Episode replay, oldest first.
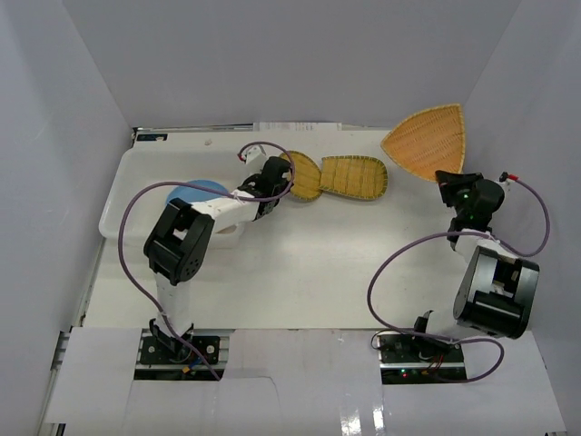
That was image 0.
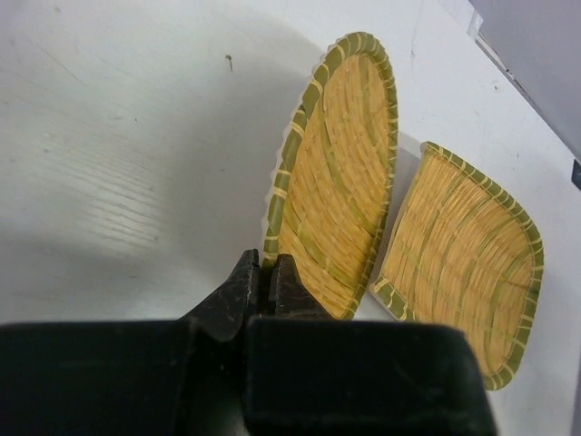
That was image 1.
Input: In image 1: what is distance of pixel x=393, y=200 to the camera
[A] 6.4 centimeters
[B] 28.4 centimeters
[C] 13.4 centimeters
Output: B
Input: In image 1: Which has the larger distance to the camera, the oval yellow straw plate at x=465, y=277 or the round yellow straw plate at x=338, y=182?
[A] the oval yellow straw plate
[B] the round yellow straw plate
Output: A
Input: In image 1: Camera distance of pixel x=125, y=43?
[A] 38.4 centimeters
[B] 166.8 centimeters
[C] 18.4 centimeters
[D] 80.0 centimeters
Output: C
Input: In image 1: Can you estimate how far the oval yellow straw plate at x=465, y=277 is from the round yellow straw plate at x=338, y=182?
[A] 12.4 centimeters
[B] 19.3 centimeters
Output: B
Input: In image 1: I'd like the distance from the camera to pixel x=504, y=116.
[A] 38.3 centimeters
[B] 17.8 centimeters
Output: A
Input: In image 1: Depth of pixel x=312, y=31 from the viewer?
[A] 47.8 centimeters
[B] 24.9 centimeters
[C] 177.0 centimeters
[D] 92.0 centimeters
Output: B
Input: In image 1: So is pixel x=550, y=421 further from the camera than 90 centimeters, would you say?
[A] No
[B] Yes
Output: A
